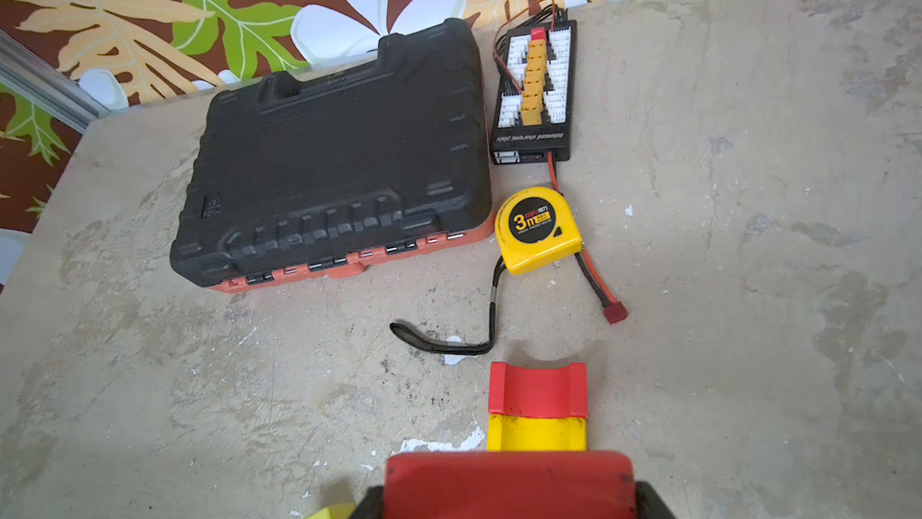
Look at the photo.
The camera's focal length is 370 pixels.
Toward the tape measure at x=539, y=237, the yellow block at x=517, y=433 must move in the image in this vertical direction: up.
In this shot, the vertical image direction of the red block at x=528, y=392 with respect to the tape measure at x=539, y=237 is down.
